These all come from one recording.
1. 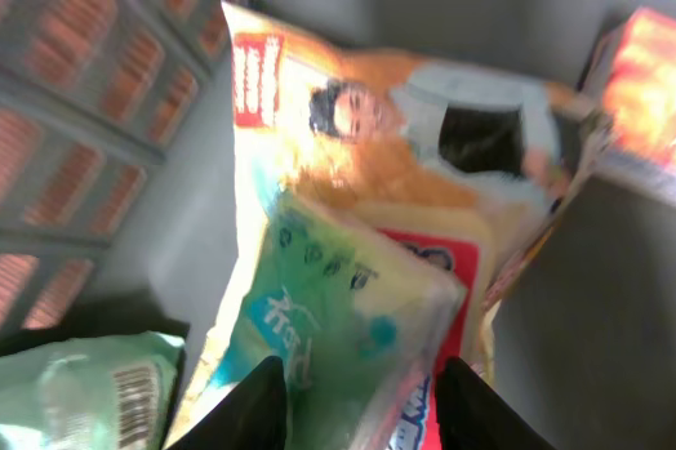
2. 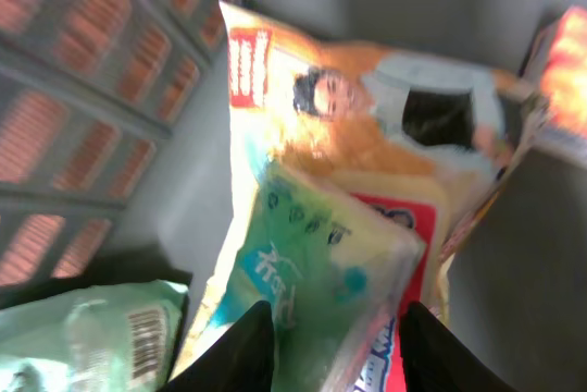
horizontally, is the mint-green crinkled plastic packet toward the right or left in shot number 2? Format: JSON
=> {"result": "left"}
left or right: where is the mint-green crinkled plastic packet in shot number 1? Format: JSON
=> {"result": "left"}
